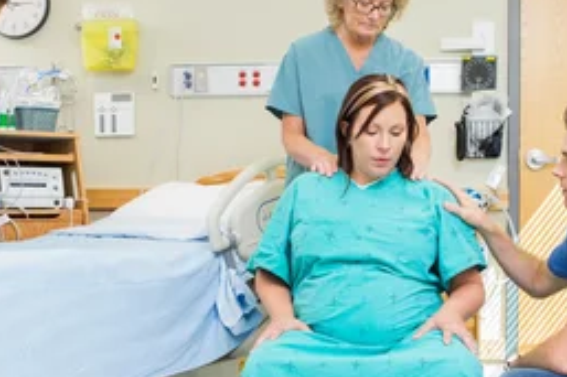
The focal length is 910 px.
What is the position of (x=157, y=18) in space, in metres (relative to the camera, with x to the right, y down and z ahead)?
(-0.57, -0.76, 4.18)

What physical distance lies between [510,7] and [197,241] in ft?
6.50

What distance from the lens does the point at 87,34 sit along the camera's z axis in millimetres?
4101

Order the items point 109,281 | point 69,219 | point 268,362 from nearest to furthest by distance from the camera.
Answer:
point 268,362 → point 109,281 → point 69,219

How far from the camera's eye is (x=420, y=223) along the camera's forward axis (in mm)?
2101

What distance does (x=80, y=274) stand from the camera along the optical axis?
2.34 meters

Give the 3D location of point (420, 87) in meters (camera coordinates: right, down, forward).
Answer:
(0.39, -0.29, 2.60)

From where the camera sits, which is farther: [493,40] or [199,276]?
[493,40]

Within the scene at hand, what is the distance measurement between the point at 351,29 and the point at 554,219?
1.87 metres

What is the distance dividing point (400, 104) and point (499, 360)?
2214 millimetres

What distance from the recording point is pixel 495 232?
2.10 metres

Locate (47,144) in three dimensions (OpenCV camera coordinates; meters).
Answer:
(-1.02, -0.19, 3.97)

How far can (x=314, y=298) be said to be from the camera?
2.09 m

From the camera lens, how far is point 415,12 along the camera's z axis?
4053mm

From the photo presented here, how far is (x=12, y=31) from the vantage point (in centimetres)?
425

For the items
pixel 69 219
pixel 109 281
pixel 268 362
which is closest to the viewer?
pixel 268 362

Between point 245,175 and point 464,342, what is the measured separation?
3.55ft

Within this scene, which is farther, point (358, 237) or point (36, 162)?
point (36, 162)

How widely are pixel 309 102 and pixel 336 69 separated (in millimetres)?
118

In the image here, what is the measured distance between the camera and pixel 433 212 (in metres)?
2.12

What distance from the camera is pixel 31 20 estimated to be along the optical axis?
13.9ft

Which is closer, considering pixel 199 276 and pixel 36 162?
pixel 199 276

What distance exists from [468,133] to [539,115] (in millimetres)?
333
